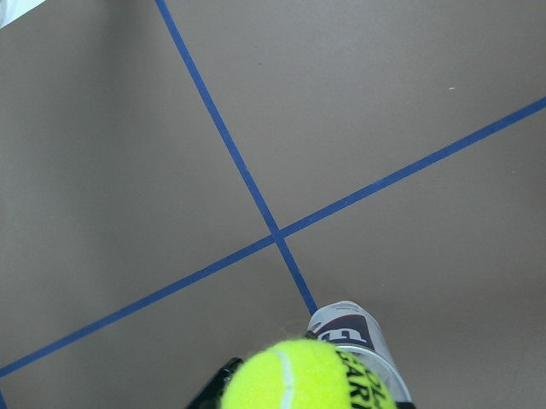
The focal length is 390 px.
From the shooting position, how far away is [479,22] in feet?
1.375

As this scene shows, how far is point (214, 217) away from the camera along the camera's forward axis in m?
0.448

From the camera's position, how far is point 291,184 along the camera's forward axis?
0.438m

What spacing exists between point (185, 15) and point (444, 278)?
1.366 ft

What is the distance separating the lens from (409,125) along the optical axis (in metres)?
0.424

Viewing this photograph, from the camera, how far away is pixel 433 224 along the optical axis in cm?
41.5

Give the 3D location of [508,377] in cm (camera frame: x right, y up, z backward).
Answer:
(23.8, -17.6, -39.7)

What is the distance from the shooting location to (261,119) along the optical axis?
44.6 cm

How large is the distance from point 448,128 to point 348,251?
0.169 m

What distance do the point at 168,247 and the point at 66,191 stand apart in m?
0.146

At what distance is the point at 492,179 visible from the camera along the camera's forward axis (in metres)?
0.409

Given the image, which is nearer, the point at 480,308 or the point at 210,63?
the point at 480,308

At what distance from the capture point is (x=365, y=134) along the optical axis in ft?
1.409

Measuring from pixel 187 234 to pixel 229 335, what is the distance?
123 mm

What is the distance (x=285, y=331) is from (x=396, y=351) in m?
0.118

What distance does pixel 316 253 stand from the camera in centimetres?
43.0

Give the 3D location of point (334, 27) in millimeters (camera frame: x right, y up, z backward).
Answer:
(69, 197, -440)

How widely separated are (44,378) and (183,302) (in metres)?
0.195

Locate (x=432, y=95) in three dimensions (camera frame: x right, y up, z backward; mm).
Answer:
(171, 116, -422)

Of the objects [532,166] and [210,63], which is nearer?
[532,166]
